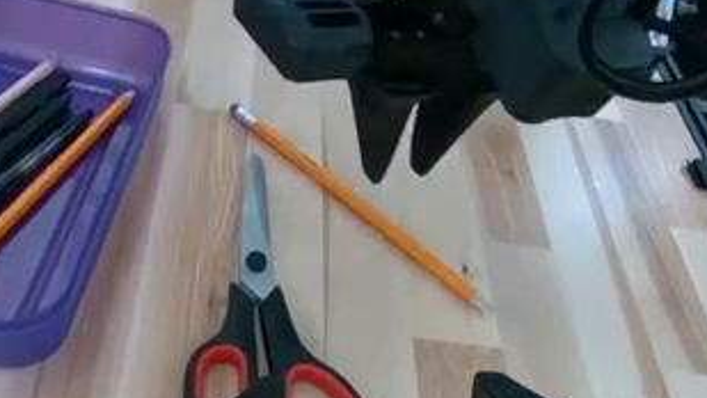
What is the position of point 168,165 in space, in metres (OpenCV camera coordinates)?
(-0.099, -0.017, 0.395)

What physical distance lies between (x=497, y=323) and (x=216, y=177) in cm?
16.6

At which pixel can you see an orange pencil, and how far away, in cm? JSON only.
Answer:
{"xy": [362, 216], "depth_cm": 40.3}

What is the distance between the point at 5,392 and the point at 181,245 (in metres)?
0.108

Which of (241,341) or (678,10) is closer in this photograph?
(241,341)

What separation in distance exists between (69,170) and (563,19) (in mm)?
245

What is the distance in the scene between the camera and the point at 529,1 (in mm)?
274

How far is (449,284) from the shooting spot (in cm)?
38.3

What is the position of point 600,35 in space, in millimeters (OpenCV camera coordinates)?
(84, -55, 264)

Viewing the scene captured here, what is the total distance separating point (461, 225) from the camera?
42.2cm

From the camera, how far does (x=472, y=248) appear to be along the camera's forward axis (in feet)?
1.346

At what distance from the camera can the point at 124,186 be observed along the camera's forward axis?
0.341m

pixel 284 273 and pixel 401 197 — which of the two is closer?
pixel 284 273

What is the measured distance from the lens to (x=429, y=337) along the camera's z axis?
14.07 inches

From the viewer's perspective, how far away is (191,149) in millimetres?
408

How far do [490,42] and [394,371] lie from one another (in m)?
0.150

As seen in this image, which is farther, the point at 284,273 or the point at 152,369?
the point at 284,273

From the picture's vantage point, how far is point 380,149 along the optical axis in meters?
0.351
